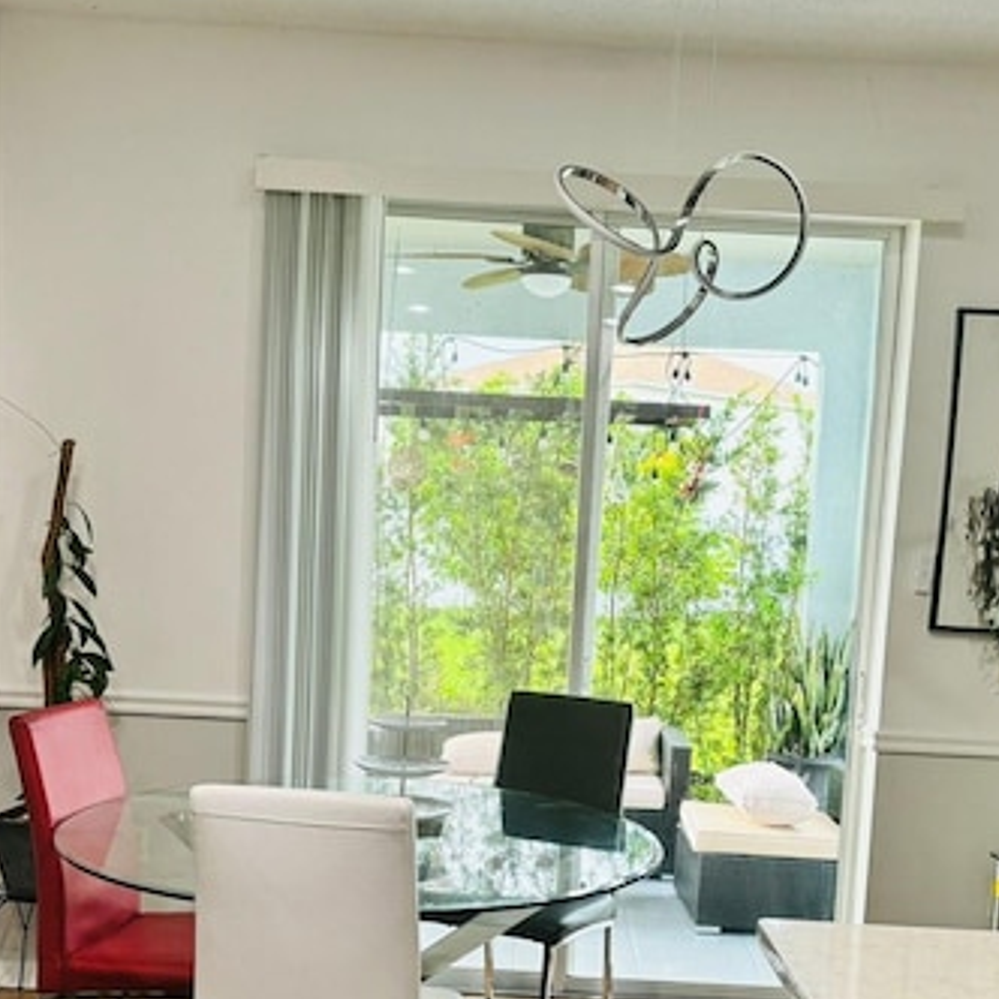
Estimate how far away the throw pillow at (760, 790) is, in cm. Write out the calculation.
Edge pixels: (721, 770), (815, 817)
True span ≈ 32.3 cm
Span in pixels = √((815 − 721)² + (817 − 770)²) = 105 px
Focal length ≈ 1390 px
Depth = focal length × true span ÷ span in pixels = 1390 × 32.3 ÷ 105 = 427.6 cm
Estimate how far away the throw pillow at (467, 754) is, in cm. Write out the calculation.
Edge pixels: (442, 754), (499, 754)
True span ≈ 17.4 cm
Span in pixels = 499 − 442 = 57 px
Depth = focal length × true span ÷ span in pixels = 1390 × 17.4 ÷ 57 = 424.3 cm
